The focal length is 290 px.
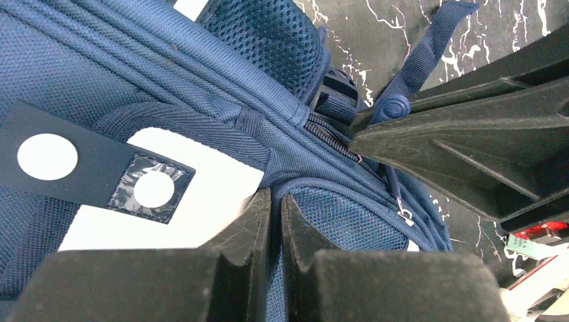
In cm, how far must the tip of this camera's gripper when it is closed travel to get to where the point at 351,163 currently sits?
5.0

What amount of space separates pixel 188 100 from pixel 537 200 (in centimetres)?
15.2

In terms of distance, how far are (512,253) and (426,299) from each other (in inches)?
17.02

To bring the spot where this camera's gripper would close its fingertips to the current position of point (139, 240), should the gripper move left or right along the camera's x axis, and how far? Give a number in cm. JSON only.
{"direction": "left", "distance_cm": 5.5}

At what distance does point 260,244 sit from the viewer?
0.271ft

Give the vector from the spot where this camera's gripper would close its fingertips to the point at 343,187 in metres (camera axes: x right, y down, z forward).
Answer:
(0.037, -0.005, 0.007)

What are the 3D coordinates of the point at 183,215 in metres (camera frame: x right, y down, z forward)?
(-0.041, 0.022, 0.124)

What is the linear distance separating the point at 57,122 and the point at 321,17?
17.6 cm

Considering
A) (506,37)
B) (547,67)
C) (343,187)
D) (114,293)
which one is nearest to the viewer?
(114,293)

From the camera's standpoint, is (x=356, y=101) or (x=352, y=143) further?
(x=356, y=101)

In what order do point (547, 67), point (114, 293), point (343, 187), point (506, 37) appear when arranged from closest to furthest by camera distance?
point (114, 293) < point (547, 67) < point (343, 187) < point (506, 37)

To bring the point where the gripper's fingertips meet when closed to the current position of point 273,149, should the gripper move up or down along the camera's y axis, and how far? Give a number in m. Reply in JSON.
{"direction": "up", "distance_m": 0.025}

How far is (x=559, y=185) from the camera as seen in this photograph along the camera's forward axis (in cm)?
11.1

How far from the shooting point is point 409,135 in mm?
125

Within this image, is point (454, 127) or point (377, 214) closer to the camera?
point (454, 127)

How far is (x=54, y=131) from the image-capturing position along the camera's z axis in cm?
9.4

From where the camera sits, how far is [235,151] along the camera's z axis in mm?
133

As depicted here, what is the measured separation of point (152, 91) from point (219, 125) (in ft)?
0.102

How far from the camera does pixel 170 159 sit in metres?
0.119

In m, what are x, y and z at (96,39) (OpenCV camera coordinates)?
(-0.071, -0.048, 0.111)

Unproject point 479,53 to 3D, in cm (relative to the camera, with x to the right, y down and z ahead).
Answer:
(19.0, -10.5, 27.2)

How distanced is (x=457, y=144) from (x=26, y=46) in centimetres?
17.0

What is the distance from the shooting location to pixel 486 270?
33 mm

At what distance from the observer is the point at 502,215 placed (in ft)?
0.434

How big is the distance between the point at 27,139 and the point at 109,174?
2.6cm

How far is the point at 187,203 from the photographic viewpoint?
125 millimetres

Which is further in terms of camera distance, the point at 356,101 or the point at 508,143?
the point at 356,101
